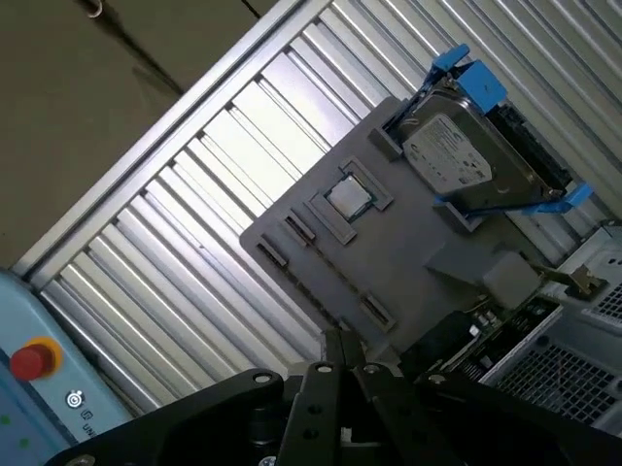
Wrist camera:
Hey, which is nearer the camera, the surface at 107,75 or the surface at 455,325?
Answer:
The surface at 455,325
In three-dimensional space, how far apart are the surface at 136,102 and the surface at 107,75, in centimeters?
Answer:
Roughly 11.1 cm
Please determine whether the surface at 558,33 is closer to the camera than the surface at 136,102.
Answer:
Yes
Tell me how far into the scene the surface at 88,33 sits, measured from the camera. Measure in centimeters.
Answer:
Roughly 105.0 cm
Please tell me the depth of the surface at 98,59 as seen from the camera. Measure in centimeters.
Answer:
Roughly 105.0 cm
